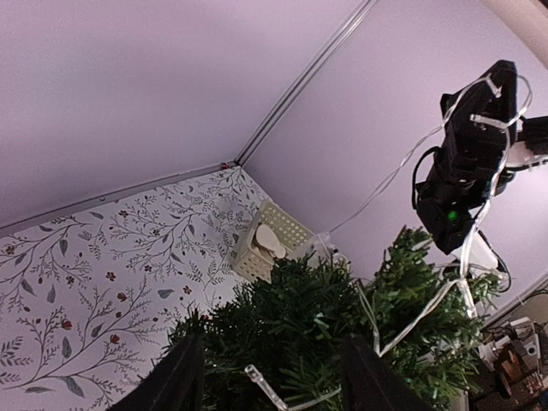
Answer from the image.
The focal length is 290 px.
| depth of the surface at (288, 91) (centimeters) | 86.4 |
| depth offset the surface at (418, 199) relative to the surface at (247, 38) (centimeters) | -13.8 |
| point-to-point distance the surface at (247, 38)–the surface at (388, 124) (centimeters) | 49.4 |
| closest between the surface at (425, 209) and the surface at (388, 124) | surface at (425, 209) |
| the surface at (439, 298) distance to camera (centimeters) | 13.5 |
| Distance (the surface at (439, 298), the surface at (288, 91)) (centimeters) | 83.0 |
